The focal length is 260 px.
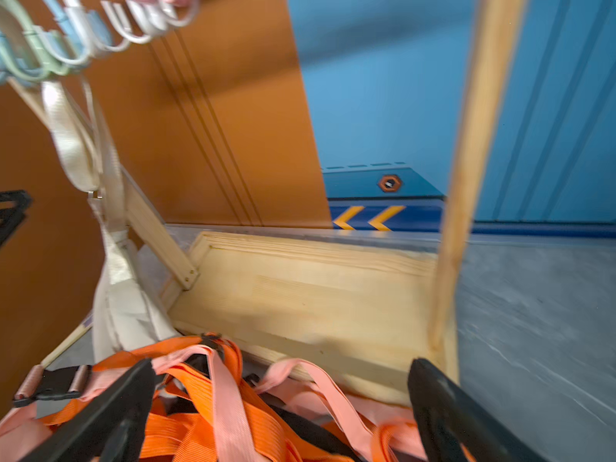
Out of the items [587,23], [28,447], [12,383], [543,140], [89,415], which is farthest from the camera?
[12,383]

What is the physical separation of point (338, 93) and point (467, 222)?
0.297m

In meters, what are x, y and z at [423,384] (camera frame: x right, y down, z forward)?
(0.038, 0.047, 0.092)

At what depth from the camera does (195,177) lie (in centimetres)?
65.8

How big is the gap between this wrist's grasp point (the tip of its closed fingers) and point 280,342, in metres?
0.405

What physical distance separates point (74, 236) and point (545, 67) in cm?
98.7

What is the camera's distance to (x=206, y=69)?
1.495ft

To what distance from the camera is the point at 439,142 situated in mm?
466

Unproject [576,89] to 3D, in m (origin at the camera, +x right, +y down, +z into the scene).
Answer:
(0.353, -0.175, 0.380)

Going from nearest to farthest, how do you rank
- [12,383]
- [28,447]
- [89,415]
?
[89,415] < [28,447] < [12,383]

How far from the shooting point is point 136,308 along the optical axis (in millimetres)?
373

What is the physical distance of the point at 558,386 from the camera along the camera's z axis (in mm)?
373

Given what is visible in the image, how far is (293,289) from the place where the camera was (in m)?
0.541

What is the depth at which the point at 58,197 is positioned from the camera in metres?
0.588

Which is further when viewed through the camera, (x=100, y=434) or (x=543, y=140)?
(x=543, y=140)

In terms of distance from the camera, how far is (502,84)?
0.571 feet

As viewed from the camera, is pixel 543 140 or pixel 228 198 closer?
pixel 543 140

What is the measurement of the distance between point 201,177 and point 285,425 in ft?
1.782

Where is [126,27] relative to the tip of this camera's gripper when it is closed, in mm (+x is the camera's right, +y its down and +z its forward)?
(-164, -231, 131)

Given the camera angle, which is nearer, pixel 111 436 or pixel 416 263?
pixel 111 436

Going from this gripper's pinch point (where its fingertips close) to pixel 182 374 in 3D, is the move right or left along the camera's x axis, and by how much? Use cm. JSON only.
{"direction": "left", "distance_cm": 15.1}

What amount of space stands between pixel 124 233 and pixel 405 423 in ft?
1.582

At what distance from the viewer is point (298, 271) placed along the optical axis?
57.0cm

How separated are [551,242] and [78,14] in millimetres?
751

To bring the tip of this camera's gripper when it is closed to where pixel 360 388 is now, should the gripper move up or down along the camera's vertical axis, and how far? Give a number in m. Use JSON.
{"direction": "down", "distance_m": 0.148}

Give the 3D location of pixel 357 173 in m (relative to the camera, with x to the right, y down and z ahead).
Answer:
(0.098, -0.111, 0.541)

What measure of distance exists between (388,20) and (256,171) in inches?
13.94
